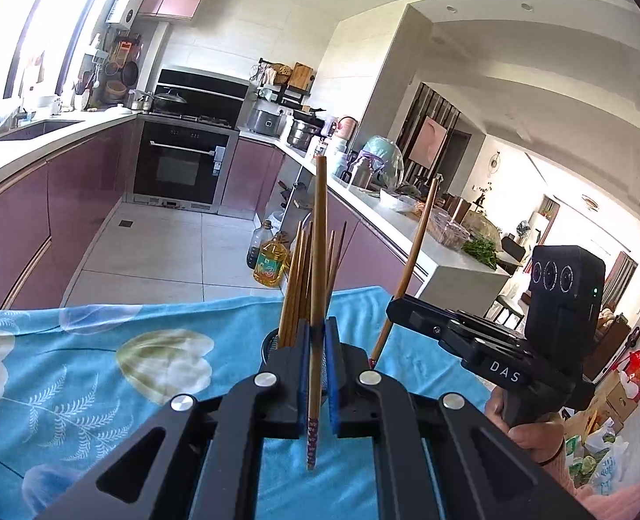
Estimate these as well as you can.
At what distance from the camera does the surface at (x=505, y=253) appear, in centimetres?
220.1 cm from the camera.
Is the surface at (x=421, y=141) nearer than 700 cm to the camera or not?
Yep
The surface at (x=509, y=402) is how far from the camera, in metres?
0.141 m from the camera.
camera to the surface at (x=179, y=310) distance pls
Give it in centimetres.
Maybe 34.1 cm.
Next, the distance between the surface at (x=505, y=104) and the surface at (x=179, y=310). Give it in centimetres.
I get 384.2 cm.
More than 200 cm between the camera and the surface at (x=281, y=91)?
Yep
